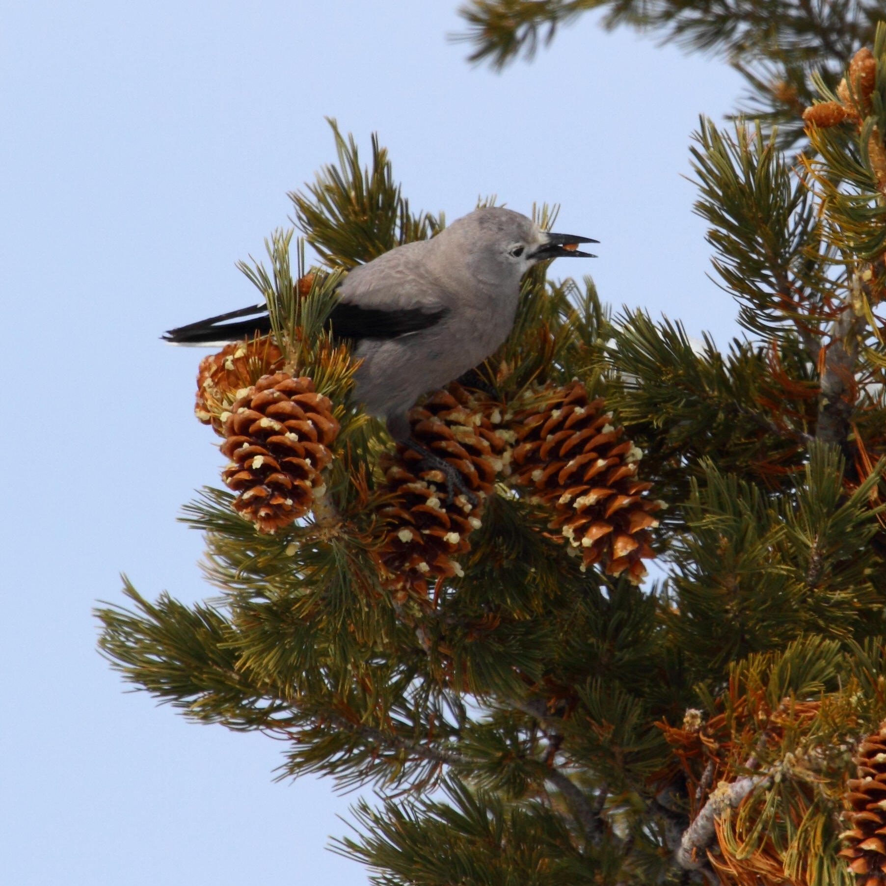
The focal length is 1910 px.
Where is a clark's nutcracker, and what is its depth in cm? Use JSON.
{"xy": [421, 312], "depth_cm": 115.7}
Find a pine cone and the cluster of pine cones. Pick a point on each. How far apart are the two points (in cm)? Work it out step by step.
Pine cone: at (432, 498), depth ≈ 112.2 cm
Cluster of pine cones: at (421, 494), depth ≈ 113.1 cm
Difference in the image plane ≈ 0.7 cm
Depth difference = 113.1 − 112.2 = 0.9 cm
Distance = √(difference in the image plane² + depth difference²) = √(0.7² + 0.9²) = 1.1 cm
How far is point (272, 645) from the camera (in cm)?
114.2
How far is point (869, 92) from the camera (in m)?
1.11
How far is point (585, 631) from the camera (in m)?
1.23
